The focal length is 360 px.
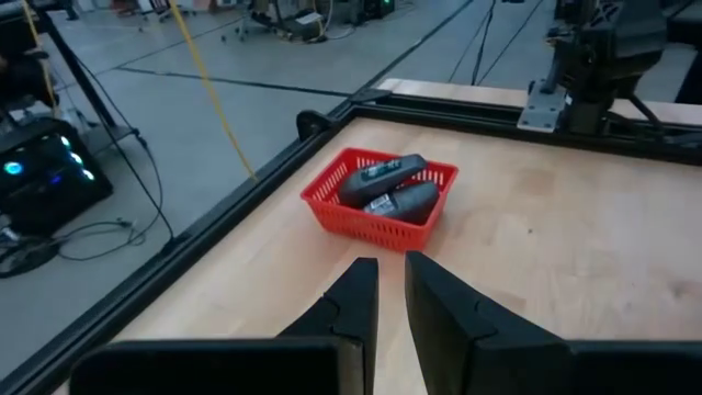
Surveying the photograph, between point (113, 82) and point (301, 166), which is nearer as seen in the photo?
point (301, 166)

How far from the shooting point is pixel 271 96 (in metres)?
3.127

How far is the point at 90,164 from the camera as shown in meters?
2.143

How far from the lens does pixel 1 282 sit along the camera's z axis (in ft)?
5.548

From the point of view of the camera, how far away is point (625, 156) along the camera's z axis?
47.6 cm

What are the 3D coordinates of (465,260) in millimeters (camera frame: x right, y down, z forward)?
(119, 63, 377)

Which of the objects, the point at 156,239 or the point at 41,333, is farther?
the point at 156,239

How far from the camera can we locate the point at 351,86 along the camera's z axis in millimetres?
3088

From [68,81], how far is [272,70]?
6.065 feet

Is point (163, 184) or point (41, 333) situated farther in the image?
point (163, 184)

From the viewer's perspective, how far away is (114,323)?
14.23 inches

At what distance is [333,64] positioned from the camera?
3571 mm

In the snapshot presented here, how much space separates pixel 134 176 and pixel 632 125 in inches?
102.49

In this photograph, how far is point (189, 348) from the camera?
0.036 meters

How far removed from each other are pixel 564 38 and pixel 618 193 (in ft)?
0.692

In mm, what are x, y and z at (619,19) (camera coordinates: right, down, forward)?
(300, -206, 398)

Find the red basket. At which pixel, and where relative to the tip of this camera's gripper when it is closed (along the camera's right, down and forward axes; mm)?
(328, 209), offset (-38, -11, 285)

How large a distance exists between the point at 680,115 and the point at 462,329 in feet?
2.207
